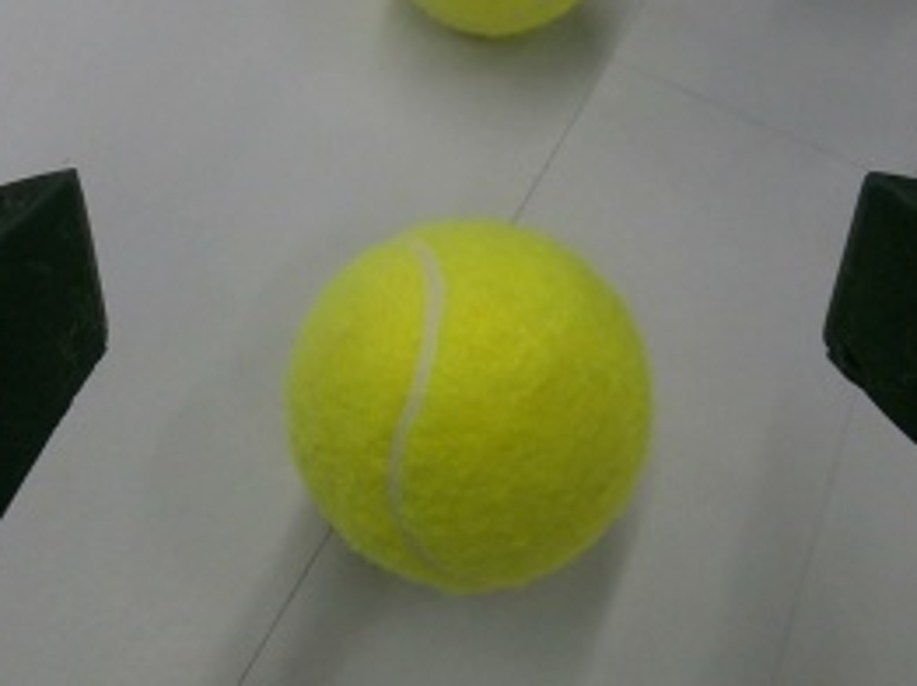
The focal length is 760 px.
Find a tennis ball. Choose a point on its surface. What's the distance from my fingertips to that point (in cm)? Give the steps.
Where the fingertips would meet: at (449, 232), depth: about 10.8 cm
Tennis ball: at (470, 414), depth: about 11.1 cm
Forward = object depth - fingertip depth = 11.1 - 10.8 = 0.3 cm
Right of the fingertips: about 0.3 cm
Down from the fingertips: about 2.6 cm
Straight-line distance = sqrt(forward^2 + right^2 + down^2) = sqrt(0.3^2 + 0.3^2 + 2.6^2) = 2.6 cm
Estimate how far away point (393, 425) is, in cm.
11.3
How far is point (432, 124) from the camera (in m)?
0.216
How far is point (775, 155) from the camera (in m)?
0.215
